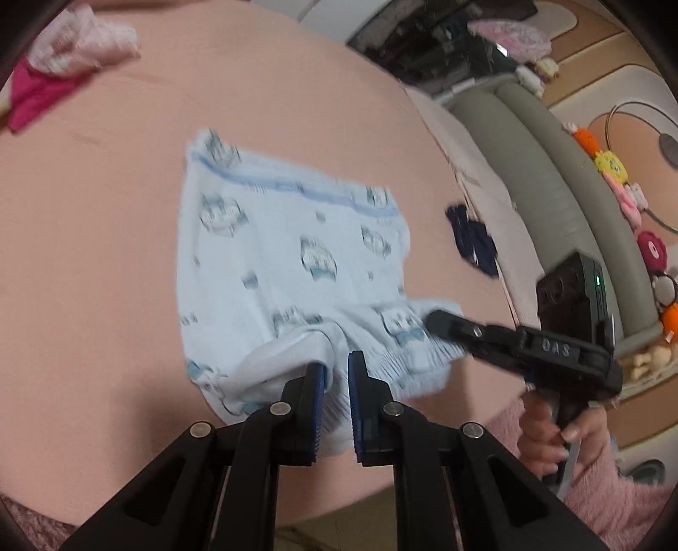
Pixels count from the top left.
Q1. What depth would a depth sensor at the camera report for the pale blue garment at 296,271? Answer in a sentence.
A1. The pale blue garment at 296,271 has a depth from the camera of 22.6 centimetres.

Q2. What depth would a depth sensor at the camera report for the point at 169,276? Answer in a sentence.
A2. The point at 169,276 has a depth from the camera of 17.0 centimetres.

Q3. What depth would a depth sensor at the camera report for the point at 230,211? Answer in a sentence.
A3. The point at 230,211 has a depth from the camera of 20.4 centimetres.

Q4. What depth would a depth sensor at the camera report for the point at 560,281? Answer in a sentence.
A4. The point at 560,281 has a depth from the camera of 19.4 centimetres.

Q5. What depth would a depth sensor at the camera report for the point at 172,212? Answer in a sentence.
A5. The point at 172,212 has a depth from the camera of 18.6 centimetres.

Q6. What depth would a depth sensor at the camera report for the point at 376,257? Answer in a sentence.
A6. The point at 376,257 has a depth from the camera of 30.4 centimetres.

